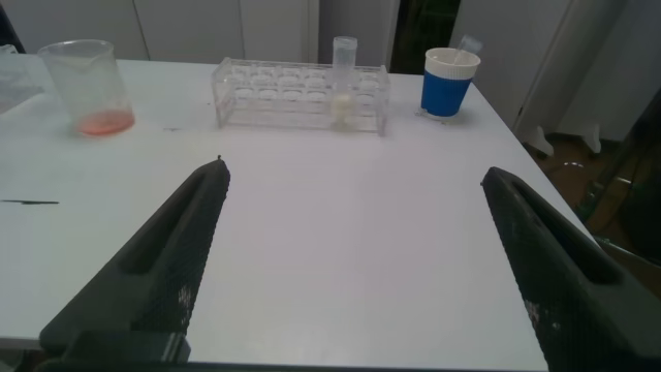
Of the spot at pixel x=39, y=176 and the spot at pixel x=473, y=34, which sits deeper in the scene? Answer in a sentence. Of the spot at pixel x=39, y=176 and the spot at pixel x=473, y=34, the more remote from the camera is the spot at pixel x=473, y=34.
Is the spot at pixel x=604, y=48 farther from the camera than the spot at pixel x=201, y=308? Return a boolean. true
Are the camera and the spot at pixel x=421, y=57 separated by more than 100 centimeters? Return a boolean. true
